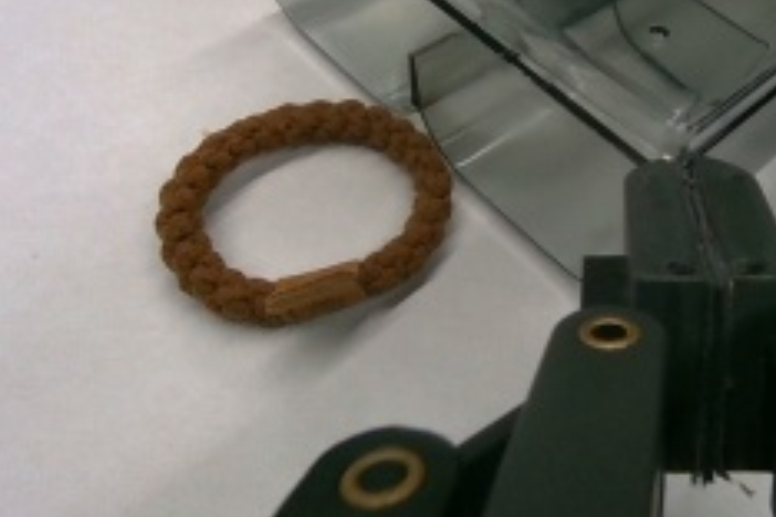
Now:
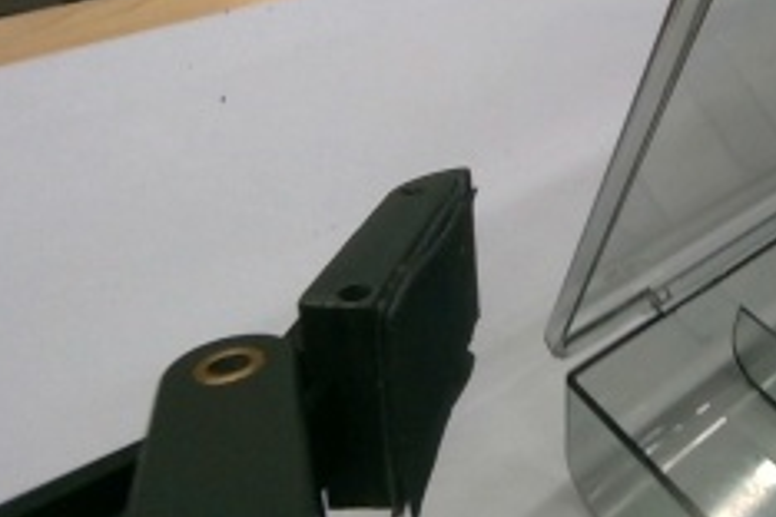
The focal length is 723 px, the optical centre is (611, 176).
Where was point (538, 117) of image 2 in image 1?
out of view
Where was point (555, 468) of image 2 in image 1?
out of view
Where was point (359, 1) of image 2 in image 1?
out of view
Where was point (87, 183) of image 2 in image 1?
out of view
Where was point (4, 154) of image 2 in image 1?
out of view
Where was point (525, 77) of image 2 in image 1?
out of view
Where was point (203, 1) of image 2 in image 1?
out of view
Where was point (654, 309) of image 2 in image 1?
out of view
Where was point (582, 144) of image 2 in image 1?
out of view
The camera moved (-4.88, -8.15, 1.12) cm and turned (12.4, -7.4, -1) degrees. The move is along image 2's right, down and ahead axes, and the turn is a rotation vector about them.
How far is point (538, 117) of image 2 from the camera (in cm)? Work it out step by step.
In image 1: out of view, so can't triangulate
Depth ≈ 30.8 cm
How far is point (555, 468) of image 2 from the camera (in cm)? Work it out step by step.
In image 1: out of view, so can't triangulate
Depth ≈ 18.6 cm
